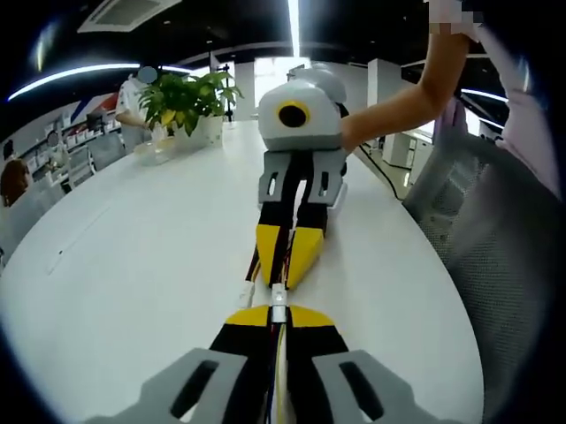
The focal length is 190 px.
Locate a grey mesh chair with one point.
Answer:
[478,230]

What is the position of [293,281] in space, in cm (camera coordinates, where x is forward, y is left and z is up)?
(13.1, -0.9, -4.4)

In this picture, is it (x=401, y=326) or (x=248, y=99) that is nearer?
(x=401, y=326)

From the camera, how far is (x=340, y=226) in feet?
0.726

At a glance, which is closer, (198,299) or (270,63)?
(198,299)

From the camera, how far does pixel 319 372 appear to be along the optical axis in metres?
0.044

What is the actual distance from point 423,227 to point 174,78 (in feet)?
2.662

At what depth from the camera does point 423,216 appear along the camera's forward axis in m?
0.234

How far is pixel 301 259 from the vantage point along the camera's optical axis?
0.439 feet

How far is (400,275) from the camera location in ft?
0.505

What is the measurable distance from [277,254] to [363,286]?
0.083m

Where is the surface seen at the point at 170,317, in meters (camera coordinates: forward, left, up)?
(0.118, 0.091, -0.080)

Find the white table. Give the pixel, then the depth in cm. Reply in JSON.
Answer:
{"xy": [133, 264], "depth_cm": 16.0}

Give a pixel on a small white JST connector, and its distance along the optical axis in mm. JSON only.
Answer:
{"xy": [279, 299], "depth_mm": 125}

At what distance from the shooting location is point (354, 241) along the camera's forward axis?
7.80 inches

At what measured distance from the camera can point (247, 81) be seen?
179.83 inches

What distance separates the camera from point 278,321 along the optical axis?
0.362ft

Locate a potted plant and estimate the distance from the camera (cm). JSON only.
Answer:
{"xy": [187, 98], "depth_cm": 45.9}

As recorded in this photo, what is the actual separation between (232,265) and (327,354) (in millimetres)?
132

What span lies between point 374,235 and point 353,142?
12.8 centimetres

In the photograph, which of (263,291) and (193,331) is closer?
(193,331)
